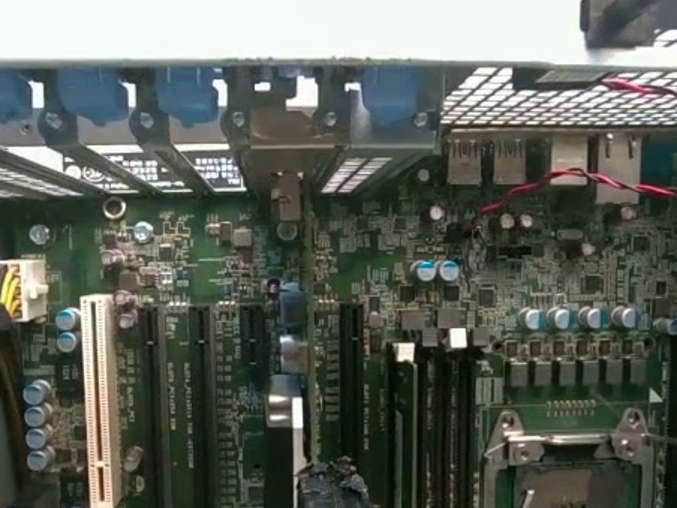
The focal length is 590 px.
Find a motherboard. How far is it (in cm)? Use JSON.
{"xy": [424, 348], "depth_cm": 23.3}
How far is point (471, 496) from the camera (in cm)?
25.1
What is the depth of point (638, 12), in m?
0.090
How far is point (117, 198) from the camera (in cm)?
23.6
